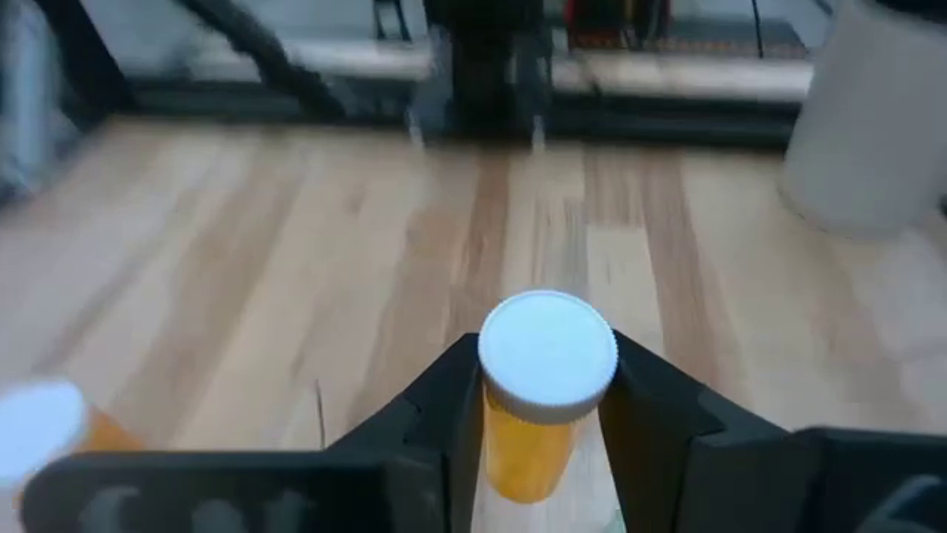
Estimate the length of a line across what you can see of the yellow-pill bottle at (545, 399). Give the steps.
Physical span ≈ 2.0 cm
Endpoints: (483, 367), (580, 417)
Apparent span = √((580 − 483)² + (417 − 367)²) = 109 px
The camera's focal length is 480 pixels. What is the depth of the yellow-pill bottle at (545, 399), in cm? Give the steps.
Depth = focal length × physical span ÷ apparent span = 480 × 2.0 ÷ 109 = 8.8 cm
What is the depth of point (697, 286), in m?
0.331
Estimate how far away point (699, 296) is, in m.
0.324
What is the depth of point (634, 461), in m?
0.080
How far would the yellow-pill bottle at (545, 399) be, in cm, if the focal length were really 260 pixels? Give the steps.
Depth = focal length × physical span ÷ apparent span = 260 × 2.0 ÷ 109 = 4.8 cm
